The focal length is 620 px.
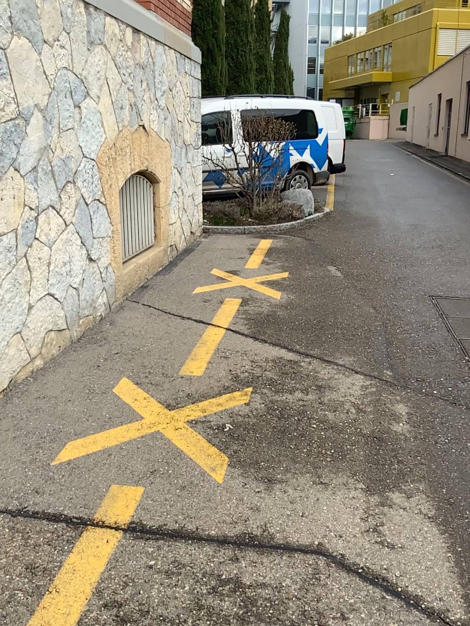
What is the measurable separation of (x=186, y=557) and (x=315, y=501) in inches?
24.3

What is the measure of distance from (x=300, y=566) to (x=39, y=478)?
1201 mm

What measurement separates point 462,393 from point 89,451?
2.16m

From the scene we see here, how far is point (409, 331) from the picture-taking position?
15.4ft

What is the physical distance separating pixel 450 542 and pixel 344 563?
43cm

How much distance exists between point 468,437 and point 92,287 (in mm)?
2870

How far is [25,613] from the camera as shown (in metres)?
1.98

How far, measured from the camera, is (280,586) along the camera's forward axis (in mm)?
2127

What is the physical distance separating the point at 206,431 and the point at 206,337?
1360mm

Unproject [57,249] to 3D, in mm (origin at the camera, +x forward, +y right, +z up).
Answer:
(4038, -1156, 412)

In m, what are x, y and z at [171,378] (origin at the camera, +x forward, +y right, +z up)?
(3.79, -0.38, -0.40)

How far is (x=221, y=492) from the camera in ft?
8.67

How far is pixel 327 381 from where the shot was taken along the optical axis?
12.5ft

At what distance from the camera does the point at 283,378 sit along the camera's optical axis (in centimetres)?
382

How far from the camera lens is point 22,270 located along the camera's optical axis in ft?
11.8

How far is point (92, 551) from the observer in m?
2.28

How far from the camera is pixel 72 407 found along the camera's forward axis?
3365 mm

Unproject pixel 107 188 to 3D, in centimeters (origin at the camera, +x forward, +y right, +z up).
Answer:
(485, -100, 98)
